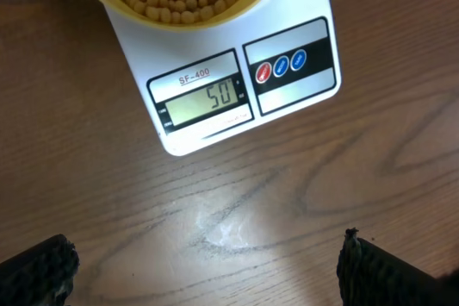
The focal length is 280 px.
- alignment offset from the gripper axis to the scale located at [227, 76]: right: 1.4 cm, up: 3.4 cm
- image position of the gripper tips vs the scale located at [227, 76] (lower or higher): lower
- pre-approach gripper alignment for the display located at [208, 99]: right: 0.0 cm, up: 1.8 cm
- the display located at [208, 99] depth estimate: 20.6 cm
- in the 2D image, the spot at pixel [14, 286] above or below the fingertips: below
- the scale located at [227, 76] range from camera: 20.4 cm
